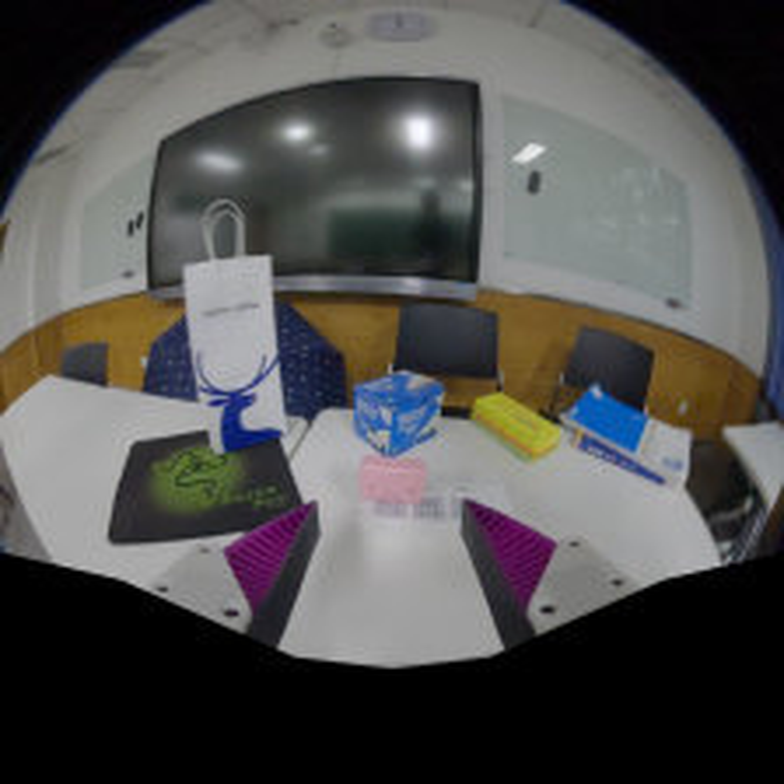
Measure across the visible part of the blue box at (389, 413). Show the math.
Real size ~ 13.1 cm
Endpoints: (355, 413), (439, 413)
Apparent size = 439 - 355 = 84 px
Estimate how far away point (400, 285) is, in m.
1.303
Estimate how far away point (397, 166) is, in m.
1.048
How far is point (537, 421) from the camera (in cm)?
48.7
